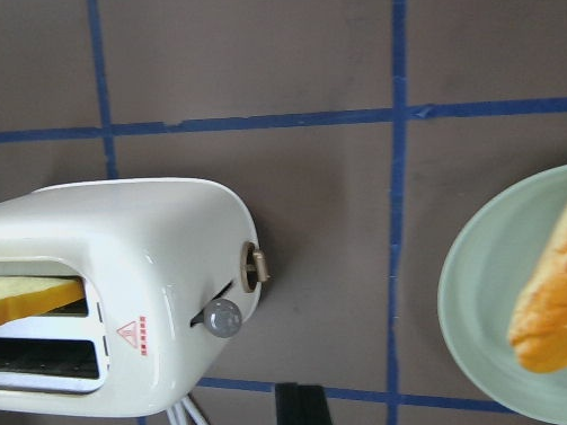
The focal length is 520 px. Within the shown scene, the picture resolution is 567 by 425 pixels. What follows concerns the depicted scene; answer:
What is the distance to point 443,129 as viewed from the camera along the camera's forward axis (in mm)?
387

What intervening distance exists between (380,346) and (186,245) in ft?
0.670

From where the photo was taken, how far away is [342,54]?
39.1 cm

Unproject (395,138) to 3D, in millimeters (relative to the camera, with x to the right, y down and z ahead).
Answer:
(84, -56, 397)

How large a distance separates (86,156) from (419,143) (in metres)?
0.285

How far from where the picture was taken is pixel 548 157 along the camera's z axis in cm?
37.6

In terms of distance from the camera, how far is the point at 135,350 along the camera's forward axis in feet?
0.982

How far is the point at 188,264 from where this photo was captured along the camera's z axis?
32.0 cm

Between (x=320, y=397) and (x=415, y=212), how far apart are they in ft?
0.920

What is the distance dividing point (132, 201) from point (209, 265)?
0.243 ft

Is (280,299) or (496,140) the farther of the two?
(280,299)

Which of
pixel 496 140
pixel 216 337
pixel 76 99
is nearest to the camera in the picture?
pixel 216 337

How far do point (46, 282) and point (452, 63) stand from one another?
0.306 m

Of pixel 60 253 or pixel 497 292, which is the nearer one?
pixel 60 253

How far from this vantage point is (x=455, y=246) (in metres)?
0.388

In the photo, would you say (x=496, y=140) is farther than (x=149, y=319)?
Yes

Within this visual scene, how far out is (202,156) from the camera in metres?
0.436

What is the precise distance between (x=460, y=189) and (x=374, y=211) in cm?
6.5

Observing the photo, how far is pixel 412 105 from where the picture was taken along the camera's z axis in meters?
0.388

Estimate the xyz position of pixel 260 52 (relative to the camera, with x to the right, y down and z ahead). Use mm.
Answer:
(-18, -123, 404)

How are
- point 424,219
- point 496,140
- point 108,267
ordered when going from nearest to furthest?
point 108,267
point 496,140
point 424,219

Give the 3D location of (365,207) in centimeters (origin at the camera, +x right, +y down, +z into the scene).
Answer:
(6.5, -0.3, 41.4)

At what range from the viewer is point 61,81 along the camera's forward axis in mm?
448
